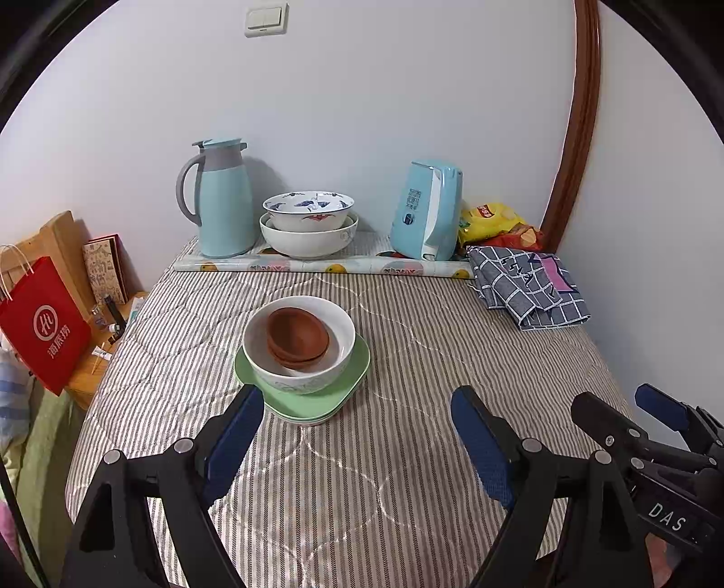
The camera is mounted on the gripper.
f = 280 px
How much farther off is the point at (x=165, y=219) than the point at (x=355, y=95)?
1) 25.3 centimetres 2) 55.0 centimetres 3) 11.6 centimetres 4) 119.6 centimetres
3
How far is the point at (x=136, y=449) from where the picture was taken?
1) 22.1 centimetres 2) 31.5 centimetres 3) 10.9 centimetres 4) 15.5 centimetres
1
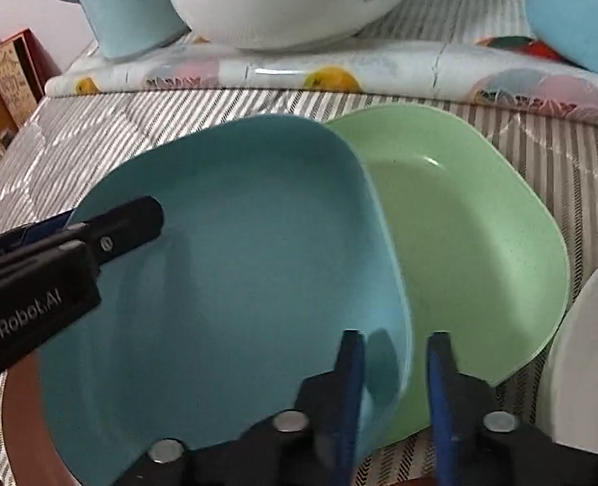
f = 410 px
How much farther off is the point at (x=482, y=8) than the point at (x=516, y=186)?
1) 12.0 centimetres 2) 6.2 centimetres 3) 3.2 centimetres 4) 1.7 centimetres
1
How far is the point at (x=312, y=129) from where the picture was taken?
1) 3.2 centimetres 2) 5.4 centimetres 3) 9.1 centimetres 4) 15.3 centimetres
4
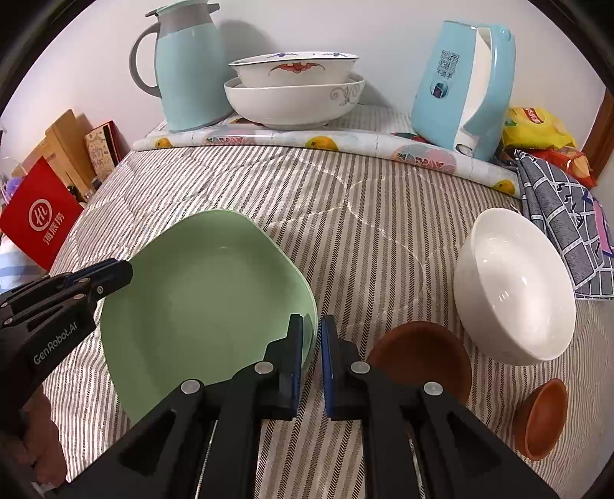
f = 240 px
How far is the point at (x=301, y=213) from where the picture was taken?
1) 37.0 centimetres 2) 12.2 centimetres 3) 21.2 centimetres 4) 7.0 centimetres
3
